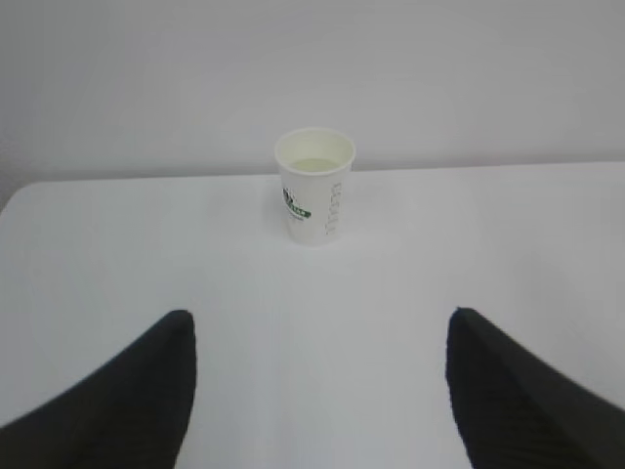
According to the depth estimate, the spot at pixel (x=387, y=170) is 66.0 cm from the camera.
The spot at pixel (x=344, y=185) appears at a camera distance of 49.6 cm.
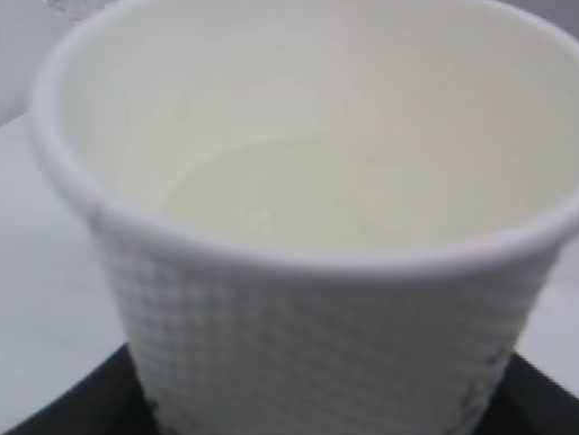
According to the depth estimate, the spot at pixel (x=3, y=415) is 27.5 cm from the camera.
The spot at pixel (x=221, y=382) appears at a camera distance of 6.9 cm.
